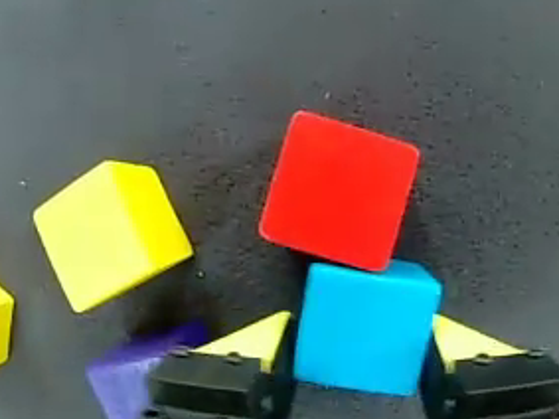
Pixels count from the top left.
Prompt: Let me know the depth of the purple cube at <137, 372>. Use mm. Roughly is fine.
Response: 99 millimetres

Prompt: How far is it from the spot at pixel <204, 287> over to the blue cube at <368, 327>? Use mm. Roughly is fine.
Response: 56 millimetres

Prompt: camera to the blue cube at <368, 327> distance pls
Use mm. Roughly is fine.
Response: 91 millimetres

Prompt: Determine whether the spot at pixel <129, 315> or the red cube at <340, 188> is closer to the camera.
Response: The red cube at <340, 188>

Prompt: which of the spot at pixel <504, 186> and the spot at pixel <40, 331> does the camera see from farther away
Response: The spot at pixel <40, 331>

Prompt: Depth reading at the spot at pixel <204, 287>? Use mm. Roughly is fine.
Response: 127 millimetres

Prompt: does the spot at pixel <394, 109> exceed 300 millimetres in distance from the camera
Response: Nope

